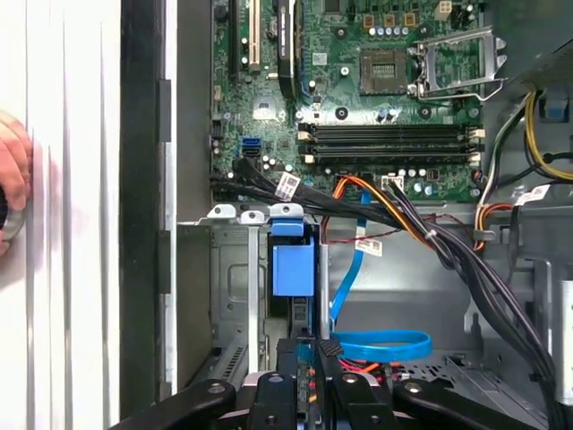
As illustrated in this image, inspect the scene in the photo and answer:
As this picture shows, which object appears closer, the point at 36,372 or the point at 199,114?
the point at 199,114

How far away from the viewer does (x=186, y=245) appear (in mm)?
264

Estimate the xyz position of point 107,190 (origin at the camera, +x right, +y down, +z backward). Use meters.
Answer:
(-0.179, -0.029, -0.358)

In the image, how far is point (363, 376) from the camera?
0.377ft

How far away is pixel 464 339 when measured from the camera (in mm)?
331

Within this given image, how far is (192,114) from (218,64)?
0.10 meters

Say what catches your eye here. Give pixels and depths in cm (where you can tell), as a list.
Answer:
- board (358, 89): 32.5 cm
- blue cable (380, 345)

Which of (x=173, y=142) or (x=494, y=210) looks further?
(x=494, y=210)

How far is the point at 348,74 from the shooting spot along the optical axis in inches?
12.82

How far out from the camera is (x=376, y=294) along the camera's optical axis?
0.34 m

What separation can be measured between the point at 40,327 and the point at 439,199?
41.2 centimetres

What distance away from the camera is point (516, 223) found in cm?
25.2

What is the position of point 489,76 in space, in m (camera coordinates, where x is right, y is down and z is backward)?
(0.172, -0.120, -0.295)

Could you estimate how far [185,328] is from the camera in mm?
250

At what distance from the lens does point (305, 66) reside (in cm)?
32.8

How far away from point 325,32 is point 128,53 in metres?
0.21

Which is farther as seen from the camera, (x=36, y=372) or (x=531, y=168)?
(x=36, y=372)

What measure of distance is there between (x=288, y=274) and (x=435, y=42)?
0.866 feet
